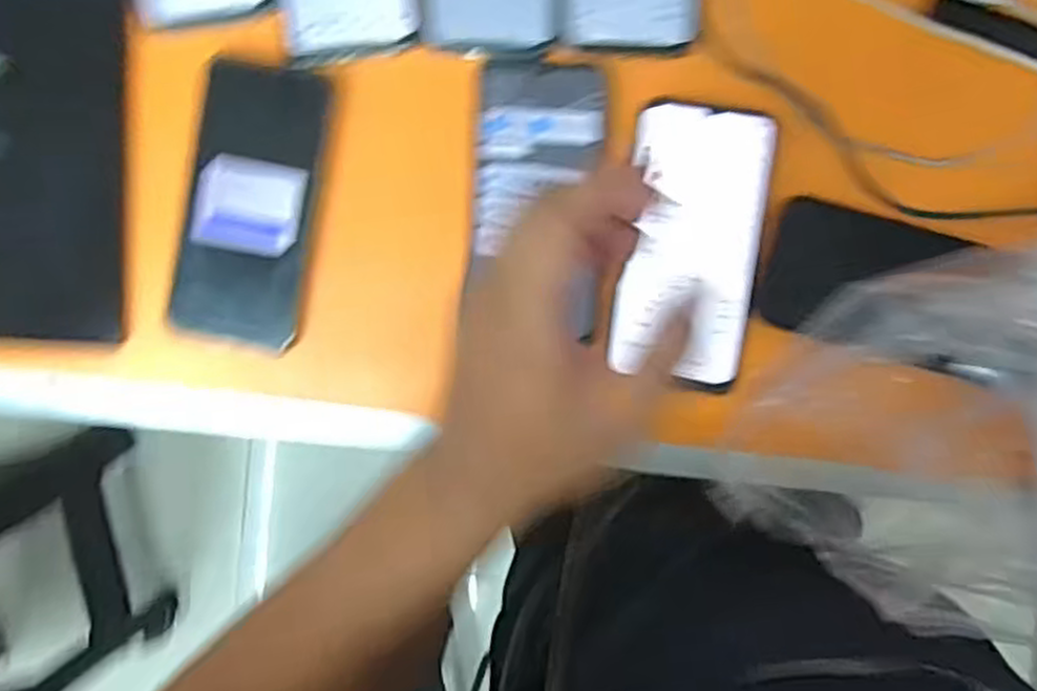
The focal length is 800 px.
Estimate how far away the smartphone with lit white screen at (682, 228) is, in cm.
47.4
